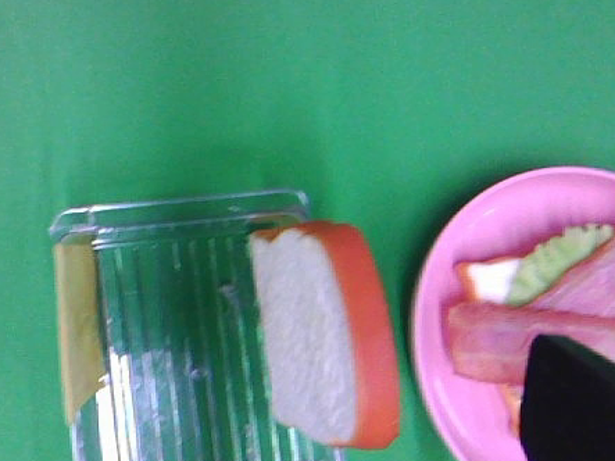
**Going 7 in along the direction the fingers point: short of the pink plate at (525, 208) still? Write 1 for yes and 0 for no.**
1

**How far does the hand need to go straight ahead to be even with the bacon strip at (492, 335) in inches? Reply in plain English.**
Counting only the direction the gripper points, the bacon strip at (492, 335) is ahead of the jaw tips by 9.2 in.

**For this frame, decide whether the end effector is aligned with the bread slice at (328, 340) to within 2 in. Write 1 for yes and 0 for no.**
0

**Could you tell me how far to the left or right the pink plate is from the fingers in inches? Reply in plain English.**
For the fingers to line up with the pink plate, the hand should shift 6.9 in to the right.

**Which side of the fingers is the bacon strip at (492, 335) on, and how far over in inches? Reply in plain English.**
The left-right offset of the bacon strip at (492, 335) with respect to the end effector is 5.6 in to the right.

